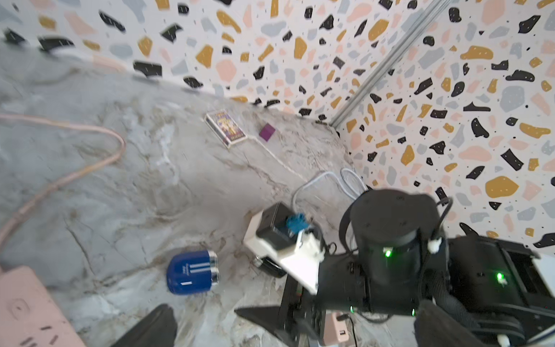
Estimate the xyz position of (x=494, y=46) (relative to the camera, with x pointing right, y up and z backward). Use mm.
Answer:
(584, 319, -611)

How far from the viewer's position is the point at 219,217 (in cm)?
45.2

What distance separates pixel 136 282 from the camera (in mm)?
333

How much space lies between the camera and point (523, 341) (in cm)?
17.1

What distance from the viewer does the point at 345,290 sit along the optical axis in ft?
0.783

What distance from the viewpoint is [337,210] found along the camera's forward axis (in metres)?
0.652

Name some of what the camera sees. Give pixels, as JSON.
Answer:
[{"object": "black cable", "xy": [357, 345]}]

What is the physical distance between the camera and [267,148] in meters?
0.641

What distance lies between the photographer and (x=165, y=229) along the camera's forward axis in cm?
39.1

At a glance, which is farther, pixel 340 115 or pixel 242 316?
pixel 340 115

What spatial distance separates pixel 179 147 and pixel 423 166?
2.301 ft

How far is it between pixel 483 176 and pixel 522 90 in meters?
0.220

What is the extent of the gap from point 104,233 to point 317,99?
0.707 metres

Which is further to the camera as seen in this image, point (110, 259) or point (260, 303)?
point (260, 303)

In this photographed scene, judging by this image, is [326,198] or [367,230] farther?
[326,198]

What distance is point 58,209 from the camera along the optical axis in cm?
33.5

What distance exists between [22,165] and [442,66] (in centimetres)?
95.4

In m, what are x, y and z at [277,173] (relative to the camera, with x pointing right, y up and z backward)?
(0.003, -0.002, -0.607)
